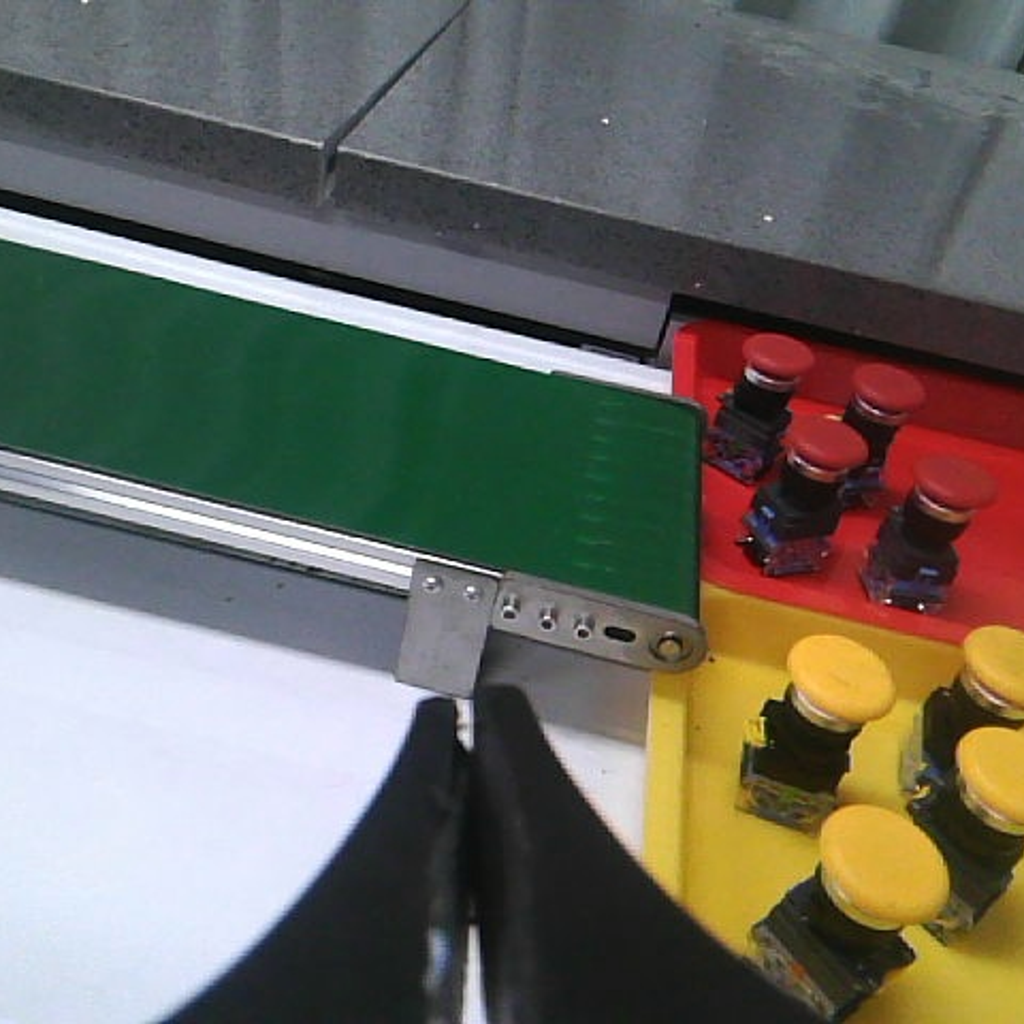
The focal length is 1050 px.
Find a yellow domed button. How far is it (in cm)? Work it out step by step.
Location: (884, 873)
Edges: (822, 867), (946, 867)
Size in the image = 946 − 822 = 124 px
Real size ≈ 3.6 cm
Depth = focal length × real size / size in the image = 1050 × 3.6 / 124 = 30.5 cm
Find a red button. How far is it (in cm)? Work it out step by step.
Location: (779, 357)
Edges: (742, 349), (813, 364)
Size in the image = √((813 − 742)² + (364 − 349)²) = 73 px
Real size ≈ 3.7 cm
Depth = focal length × real size / size in the image = 1050 × 3.7 / 73 = 53.2 cm
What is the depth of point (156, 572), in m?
0.47
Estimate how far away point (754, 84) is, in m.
0.88
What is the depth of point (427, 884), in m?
0.08
